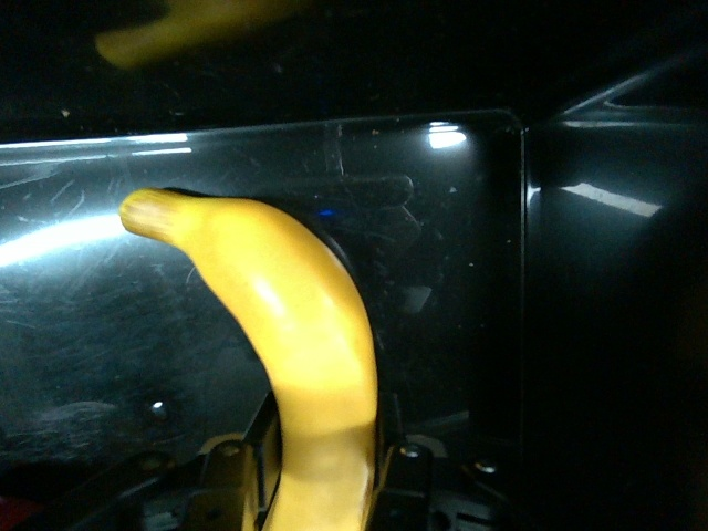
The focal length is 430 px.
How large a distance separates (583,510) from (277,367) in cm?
12.2

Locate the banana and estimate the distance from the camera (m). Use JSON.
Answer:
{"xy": [294, 321], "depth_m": 0.128}

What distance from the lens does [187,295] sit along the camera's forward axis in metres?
0.165

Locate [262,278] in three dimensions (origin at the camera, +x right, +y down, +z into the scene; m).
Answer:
(-0.028, 0.002, 0.129)

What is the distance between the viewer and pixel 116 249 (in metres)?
0.161

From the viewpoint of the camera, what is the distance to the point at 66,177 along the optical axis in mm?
156

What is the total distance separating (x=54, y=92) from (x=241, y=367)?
0.109m

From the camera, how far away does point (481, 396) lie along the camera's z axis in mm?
175

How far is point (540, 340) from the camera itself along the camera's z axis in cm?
16.3

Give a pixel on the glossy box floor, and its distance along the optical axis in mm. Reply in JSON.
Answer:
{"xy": [455, 287], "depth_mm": 167}

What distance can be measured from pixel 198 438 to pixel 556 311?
0.491 feet

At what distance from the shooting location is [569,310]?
0.484 feet

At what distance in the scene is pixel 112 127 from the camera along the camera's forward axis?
0.484 feet

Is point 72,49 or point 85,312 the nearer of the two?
point 72,49

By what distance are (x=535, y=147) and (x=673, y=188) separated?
5.3 cm

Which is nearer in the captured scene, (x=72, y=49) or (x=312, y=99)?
(x=72, y=49)

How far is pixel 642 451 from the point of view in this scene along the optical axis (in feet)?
0.419

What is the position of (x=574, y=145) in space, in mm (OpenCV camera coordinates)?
(70, -40, 138)

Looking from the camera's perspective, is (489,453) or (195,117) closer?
(195,117)
